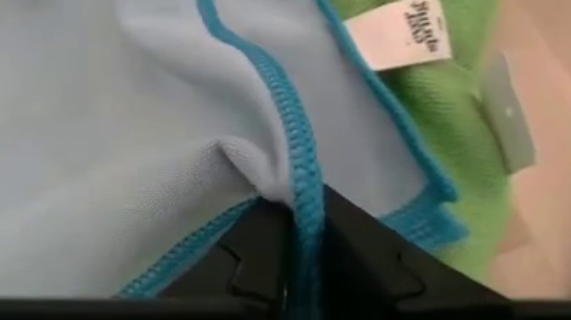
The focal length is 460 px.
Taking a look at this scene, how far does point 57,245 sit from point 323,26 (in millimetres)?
117

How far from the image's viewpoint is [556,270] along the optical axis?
6.44 inches

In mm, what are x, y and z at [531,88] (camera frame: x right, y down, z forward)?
(98, -29, 189)

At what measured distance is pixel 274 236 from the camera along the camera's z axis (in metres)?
0.078

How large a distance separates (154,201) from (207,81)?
43mm

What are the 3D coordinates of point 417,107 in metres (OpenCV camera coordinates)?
(0.043, -0.017, 0.152)

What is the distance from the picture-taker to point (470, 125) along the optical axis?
14.9 cm

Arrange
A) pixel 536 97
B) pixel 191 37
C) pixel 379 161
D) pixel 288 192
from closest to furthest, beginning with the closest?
1. pixel 288 192
2. pixel 379 161
3. pixel 191 37
4. pixel 536 97

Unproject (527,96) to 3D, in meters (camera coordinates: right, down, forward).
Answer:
(0.095, -0.026, 0.187)

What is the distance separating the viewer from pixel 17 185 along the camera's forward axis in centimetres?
16.3

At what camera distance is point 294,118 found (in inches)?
4.20

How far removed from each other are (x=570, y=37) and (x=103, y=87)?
19.1 centimetres

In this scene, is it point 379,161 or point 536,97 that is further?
point 536,97

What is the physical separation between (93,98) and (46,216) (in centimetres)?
4.7

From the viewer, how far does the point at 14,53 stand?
0.603 feet

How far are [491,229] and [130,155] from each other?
0.122 meters

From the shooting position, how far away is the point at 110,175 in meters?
0.155

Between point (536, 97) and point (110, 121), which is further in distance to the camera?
point (536, 97)

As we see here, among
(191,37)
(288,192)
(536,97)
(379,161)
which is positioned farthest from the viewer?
(536,97)

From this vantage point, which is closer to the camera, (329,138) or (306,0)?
(329,138)

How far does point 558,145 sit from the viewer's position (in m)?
0.179

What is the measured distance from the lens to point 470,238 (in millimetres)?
154

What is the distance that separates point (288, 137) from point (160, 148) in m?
0.067
